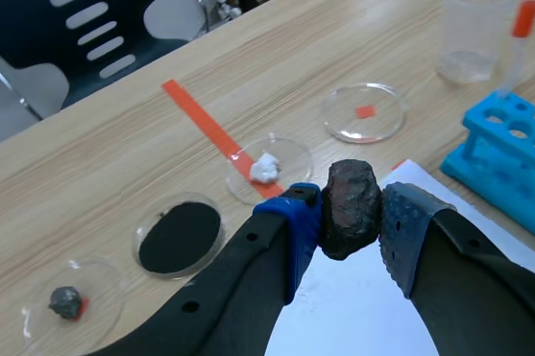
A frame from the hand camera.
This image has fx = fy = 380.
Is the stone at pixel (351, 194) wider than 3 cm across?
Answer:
no
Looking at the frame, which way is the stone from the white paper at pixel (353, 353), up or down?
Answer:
up
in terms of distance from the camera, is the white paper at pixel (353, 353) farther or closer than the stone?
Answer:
farther
